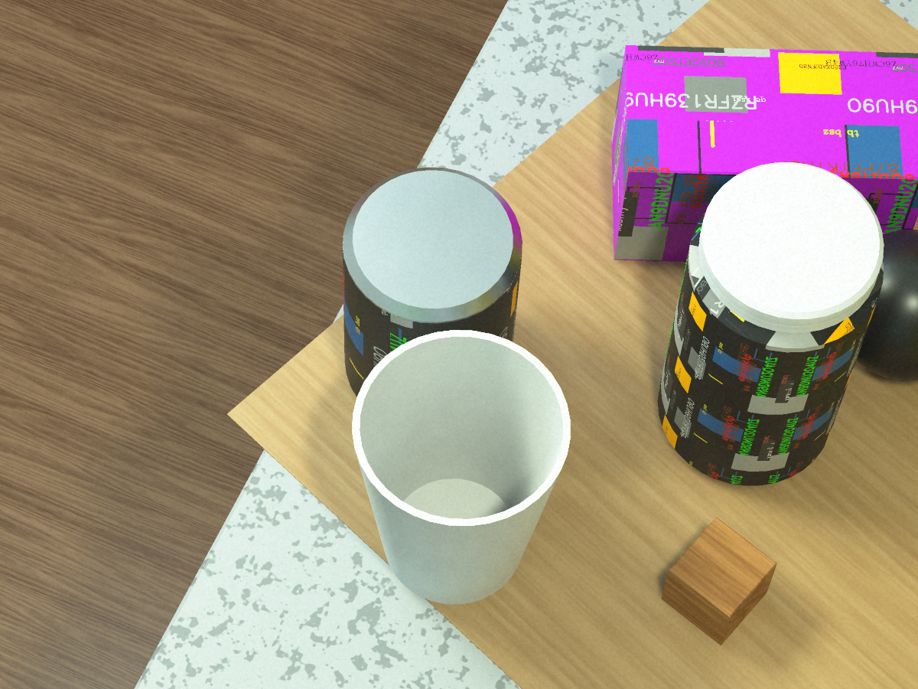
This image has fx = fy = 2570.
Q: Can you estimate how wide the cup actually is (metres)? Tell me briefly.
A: Looks like 0.083m.
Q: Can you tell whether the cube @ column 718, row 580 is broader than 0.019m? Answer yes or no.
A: Yes.
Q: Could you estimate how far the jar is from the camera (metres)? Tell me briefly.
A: 1.000m from the camera.
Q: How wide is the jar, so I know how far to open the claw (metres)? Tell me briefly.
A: 0.075m, roughly.
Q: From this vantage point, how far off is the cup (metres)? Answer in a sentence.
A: I'd estimate 1.107m.
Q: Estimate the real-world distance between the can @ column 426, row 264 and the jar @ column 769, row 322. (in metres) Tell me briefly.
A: 0.145m
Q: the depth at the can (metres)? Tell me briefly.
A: Roughly 1.048m.
